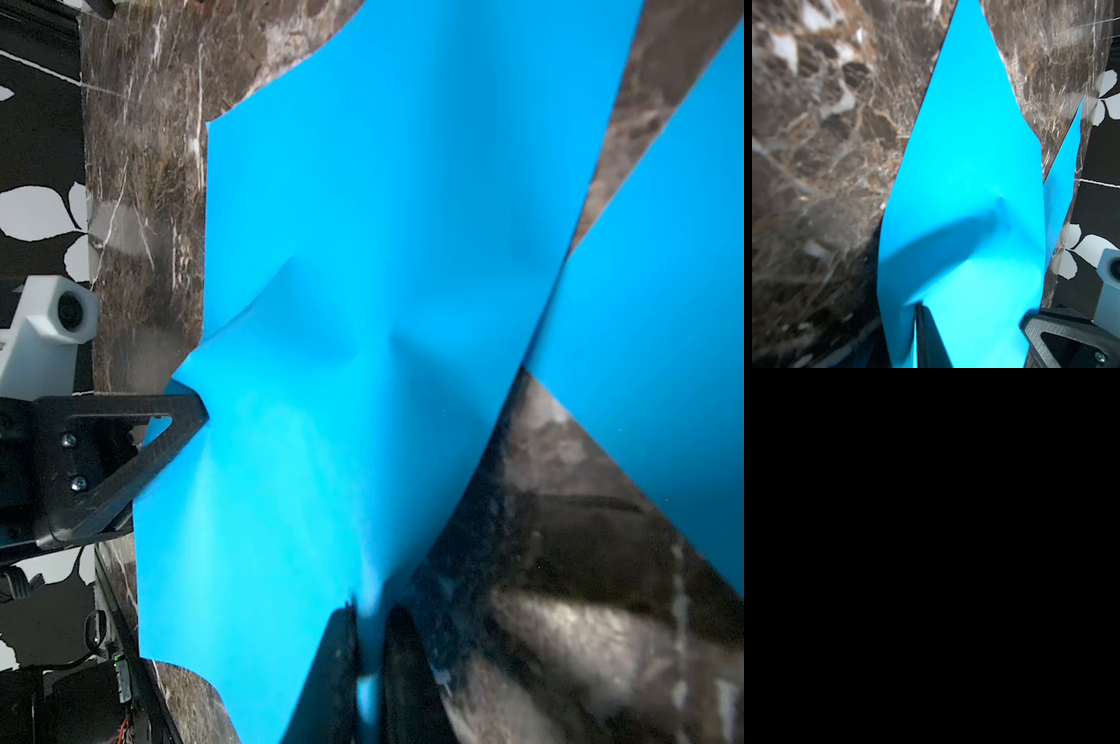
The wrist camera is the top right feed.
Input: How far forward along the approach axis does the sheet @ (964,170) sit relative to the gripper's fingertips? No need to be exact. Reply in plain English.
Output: Projected onto the approach axis, the distance from the fingertips to the sheet @ (964,170) comes to 4 centimetres.
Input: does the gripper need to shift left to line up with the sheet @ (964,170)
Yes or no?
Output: No.
